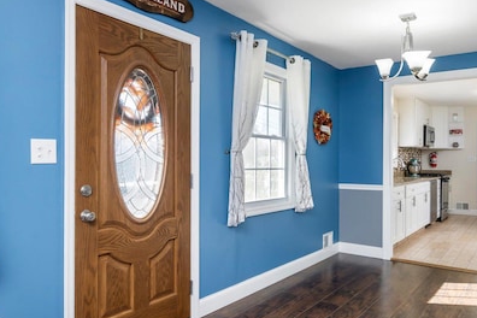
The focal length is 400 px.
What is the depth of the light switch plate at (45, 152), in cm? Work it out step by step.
Opposite edges: (30, 151), (57, 151)
Actual span ≈ 13.8 cm
Span in pixels = 57 - 30 = 27 px
Distance from the camera = focal length × actual span / span in pixels = 400 × 13.8 / 27 = 204.4 cm
